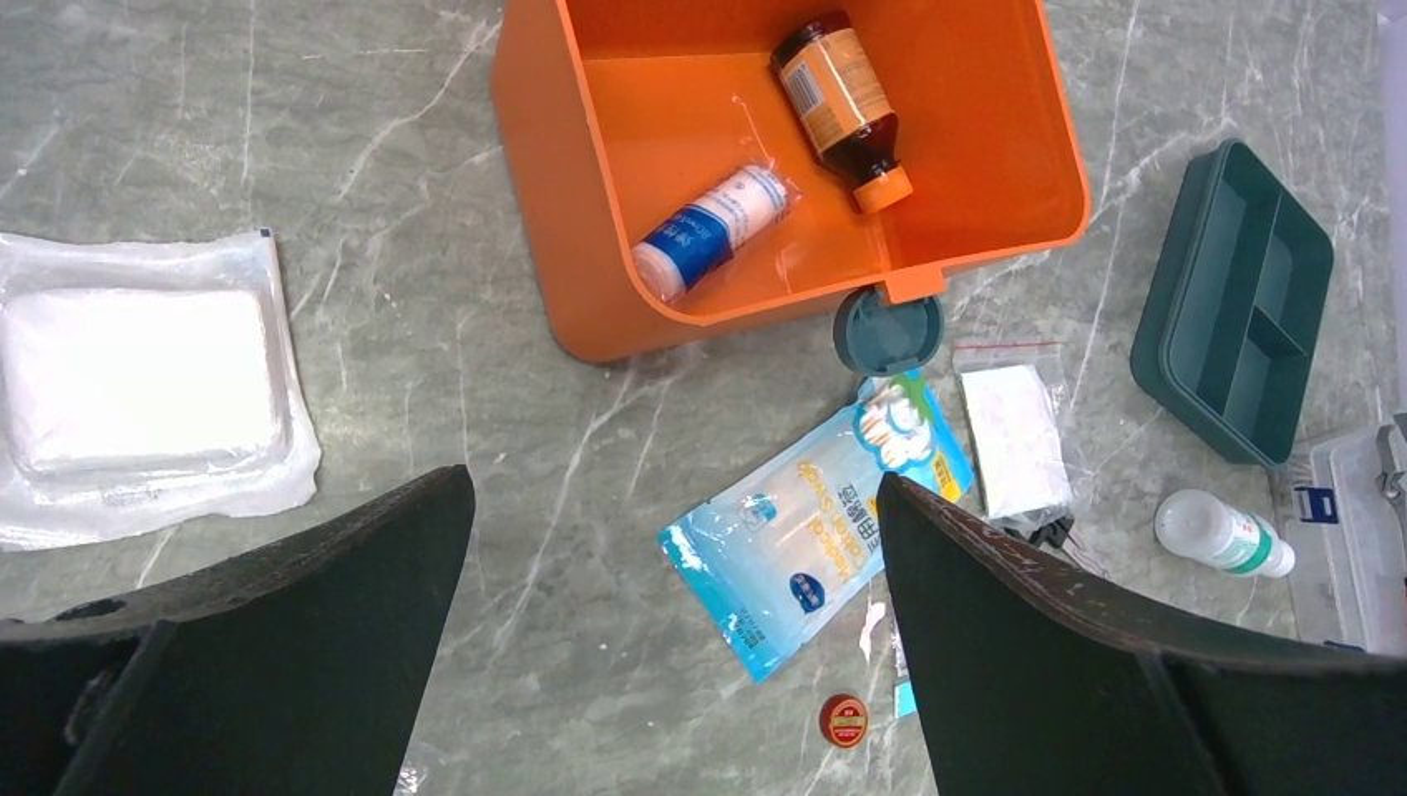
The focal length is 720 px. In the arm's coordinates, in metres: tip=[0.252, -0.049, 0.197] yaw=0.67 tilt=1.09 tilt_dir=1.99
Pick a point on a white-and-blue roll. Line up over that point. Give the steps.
White-and-blue roll: pixel (715, 224)
Going straight down, the gripper lands at: (509, 497)
Error right in the image ≈ 0.080 m
Error up in the image ≈ 0.125 m
Image right, in the arm's axes = (cos(yaw), sin(yaw)) = (cos(0.67), sin(0.67)) = (0.784, 0.621)
Image up, in the arm's axes = (-sin(yaw), cos(yaw)) = (-0.621, 0.784)
Move = error right · image right + error up · image up = 0.080 · (0.784, 0.621) + 0.125 · (-0.621, 0.784) = (-0.015, 0.148) m
Target = tip + move = (0.252, -0.049) + (-0.015, 0.148) = (0.237, 0.099) m
Distance to move = √((-0.015)² + 0.148²) = 0.149 m
Lined up before the move (within 0.02 m)? 0.149 ≥ 0.02, so no
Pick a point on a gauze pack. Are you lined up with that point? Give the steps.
Gauze pack: pixel (141, 382)
Going straight down, the gripper lands at: (509, 497)
Error right in the image ≈ -0.134 m
Error up in the image ≈ 0.037 m
Image right, in the arm's axes = (cos(yaw), sin(yaw)) = (cos(0.67), sin(0.67)) = (0.784, 0.621)
Image up, in the arm's axes = (-sin(yaw), cos(yaw)) = (-0.621, 0.784)
Move = error right · image right + error up · image up = -0.134 · (0.784, 0.621) + 0.037 · (-0.621, 0.784) = (-0.128, -0.054) m
Target = tip + move = (0.252, -0.049) + (-0.128, -0.054) = (0.124, -0.103) m
Distance to move = √((-0.128)² + (-0.054)²) = 0.139 m
Lined up (within 0.02 m)? 0.139 ≥ 0.02, so no
